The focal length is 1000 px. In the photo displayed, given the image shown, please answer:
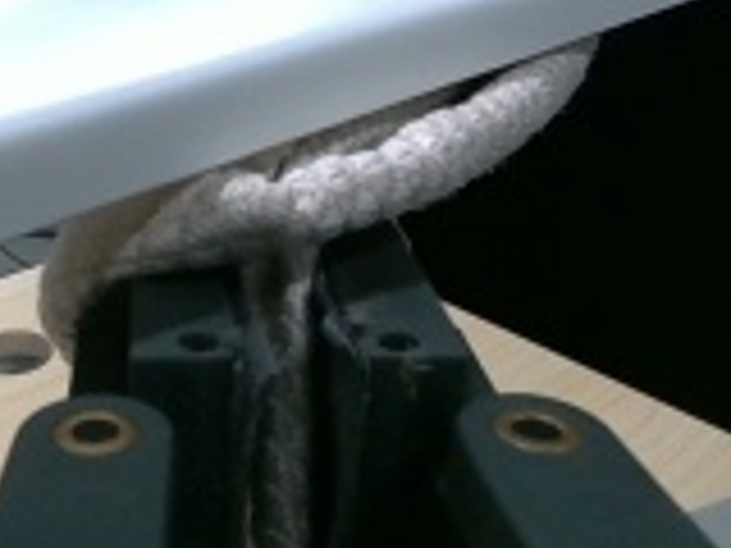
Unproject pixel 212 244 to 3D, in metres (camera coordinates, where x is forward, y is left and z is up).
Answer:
(0.086, 0.013, 0.003)

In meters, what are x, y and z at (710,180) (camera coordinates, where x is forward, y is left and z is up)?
(1.202, -0.380, 0.108)

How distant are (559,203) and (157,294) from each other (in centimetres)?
126.4

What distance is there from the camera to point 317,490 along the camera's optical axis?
0.087m

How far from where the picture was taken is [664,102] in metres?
1.197

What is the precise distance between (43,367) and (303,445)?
51.4 cm

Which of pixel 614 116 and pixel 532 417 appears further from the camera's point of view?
pixel 614 116

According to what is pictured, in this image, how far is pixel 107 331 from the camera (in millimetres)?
86

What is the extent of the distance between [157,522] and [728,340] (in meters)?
1.274

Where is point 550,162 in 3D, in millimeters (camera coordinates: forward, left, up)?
(1306, -226, 143)

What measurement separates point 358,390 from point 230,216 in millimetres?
19

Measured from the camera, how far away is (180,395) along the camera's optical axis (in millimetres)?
75

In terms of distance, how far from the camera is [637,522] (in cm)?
6.6

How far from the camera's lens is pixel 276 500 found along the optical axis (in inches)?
3.42

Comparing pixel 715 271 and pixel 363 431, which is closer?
pixel 363 431

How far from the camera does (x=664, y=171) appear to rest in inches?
48.40

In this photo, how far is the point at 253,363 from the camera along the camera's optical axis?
86mm

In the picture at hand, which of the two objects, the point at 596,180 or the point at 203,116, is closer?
the point at 203,116

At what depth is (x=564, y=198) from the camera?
4.308 ft

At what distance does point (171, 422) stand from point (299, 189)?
0.074ft
